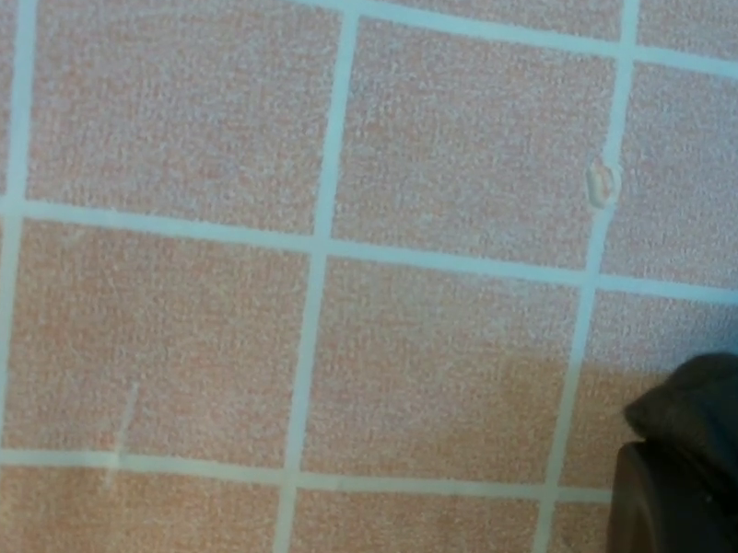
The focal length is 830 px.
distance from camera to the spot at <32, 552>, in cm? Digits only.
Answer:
13.5
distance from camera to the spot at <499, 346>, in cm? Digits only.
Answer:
14.4
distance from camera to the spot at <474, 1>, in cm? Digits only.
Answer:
13.8
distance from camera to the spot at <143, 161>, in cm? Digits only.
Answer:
13.2
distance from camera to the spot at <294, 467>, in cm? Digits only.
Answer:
14.0
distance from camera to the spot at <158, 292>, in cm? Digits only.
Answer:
13.4
